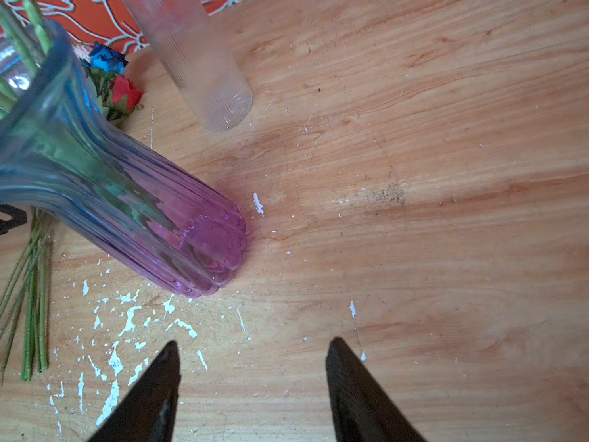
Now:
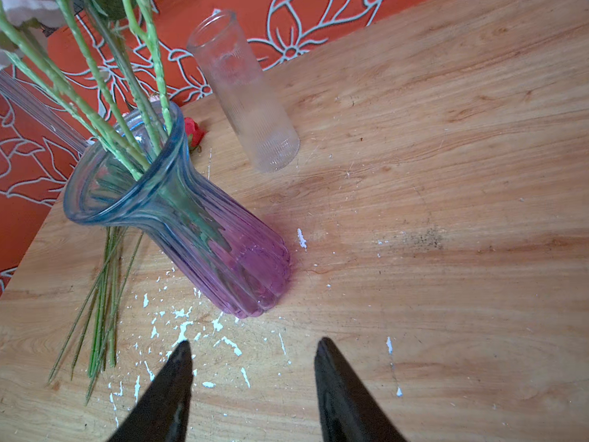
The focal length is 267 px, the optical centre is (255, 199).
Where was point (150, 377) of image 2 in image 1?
[96, 372]
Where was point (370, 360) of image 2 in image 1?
[333, 327]
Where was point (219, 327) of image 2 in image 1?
[171, 309]
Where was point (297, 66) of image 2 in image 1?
[247, 9]
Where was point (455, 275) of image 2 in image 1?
[417, 230]
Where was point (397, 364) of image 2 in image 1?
[361, 328]
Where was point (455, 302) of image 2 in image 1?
[418, 258]
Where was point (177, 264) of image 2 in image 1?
[101, 246]
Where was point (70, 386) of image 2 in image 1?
[1, 394]
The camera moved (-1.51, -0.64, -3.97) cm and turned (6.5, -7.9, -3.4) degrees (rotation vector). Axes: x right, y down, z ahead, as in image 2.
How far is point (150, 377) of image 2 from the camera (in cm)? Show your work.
Same point in image 1: (96, 372)
Lens distortion: small, but non-square pixels can throw off triangulation
Depth by eye ≈ 33.5 cm
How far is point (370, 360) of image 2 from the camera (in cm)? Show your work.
Same point in image 1: (333, 327)
Lens distortion: small, but non-square pixels can throw off triangulation
Depth by eye ≈ 24.2 cm
